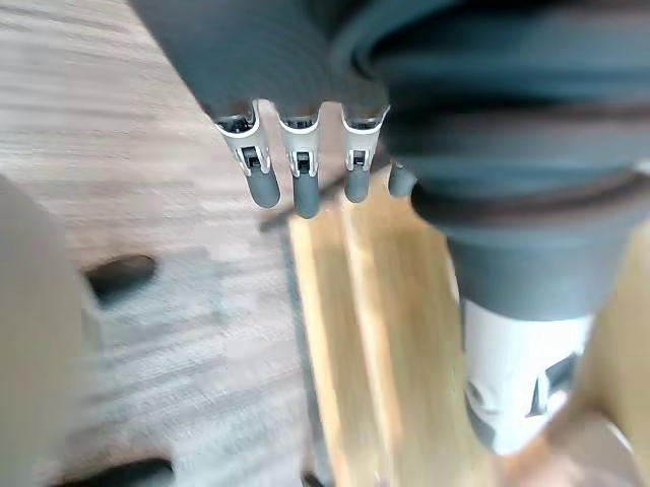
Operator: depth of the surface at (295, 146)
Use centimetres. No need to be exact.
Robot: The depth is 13 cm.
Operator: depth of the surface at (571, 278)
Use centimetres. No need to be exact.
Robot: The depth is 4 cm.
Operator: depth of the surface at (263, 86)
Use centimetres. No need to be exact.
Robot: The depth is 8 cm.
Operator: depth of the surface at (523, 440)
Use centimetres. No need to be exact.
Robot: The depth is 8 cm.
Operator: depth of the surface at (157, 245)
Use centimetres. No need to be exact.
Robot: The depth is 52 cm.
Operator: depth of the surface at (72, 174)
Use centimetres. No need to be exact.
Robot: The depth is 47 cm.
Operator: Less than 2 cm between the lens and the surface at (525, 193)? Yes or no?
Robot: no
